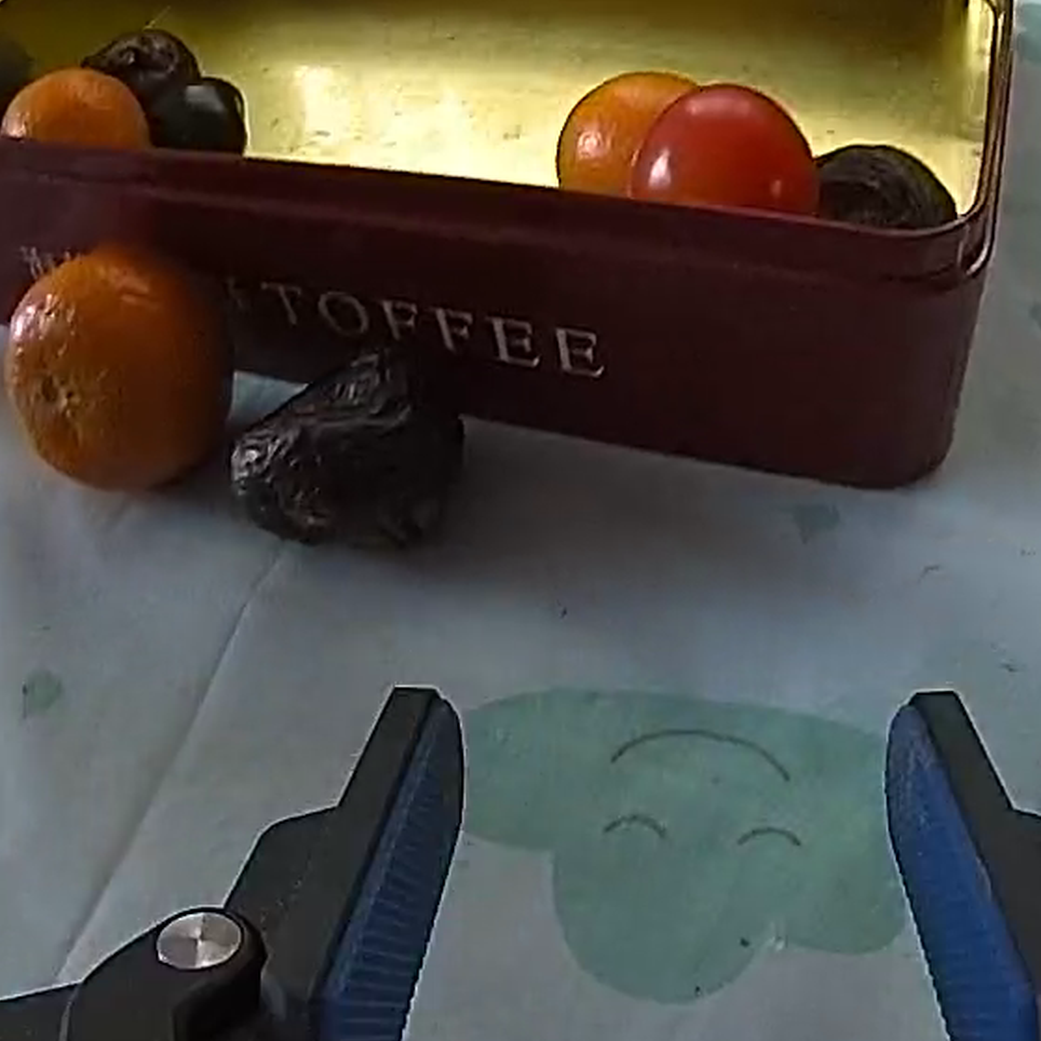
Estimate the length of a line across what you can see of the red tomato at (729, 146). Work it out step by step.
True span ≈ 2.6 cm
Opposite edges: (644, 138), (813, 154)
Span in pixels = √((813 - 644)² + (154 - 138)²) = 170 px
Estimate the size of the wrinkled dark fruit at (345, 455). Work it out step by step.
True span ≈ 2.9 cm
Opposite edges: (299, 391), (410, 545)
Span in pixels = √((410 - 299)² + (545 - 391)²) = 190 px
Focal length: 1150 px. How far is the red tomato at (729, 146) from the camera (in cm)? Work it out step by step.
Distance = focal length × true span / span in pixels = 1150 × 2.6 / 170 = 17.6 cm
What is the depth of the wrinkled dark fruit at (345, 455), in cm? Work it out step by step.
Distance = focal length × true span / span in pixels = 1150 × 2.9 / 190 = 17.6 cm
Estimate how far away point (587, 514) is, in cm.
18.2
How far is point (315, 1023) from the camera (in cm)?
6.8
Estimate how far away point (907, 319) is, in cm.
15.7
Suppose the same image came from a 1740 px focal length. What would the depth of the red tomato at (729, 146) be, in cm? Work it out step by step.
Distance = focal length × true span / span in pixels = 1740 × 2.6 / 170 = 26.6 cm
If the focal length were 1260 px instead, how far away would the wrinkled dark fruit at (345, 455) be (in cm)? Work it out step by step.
Distance = focal length × true span / span in pixels = 1260 × 2.9 / 190 = 19.2 cm
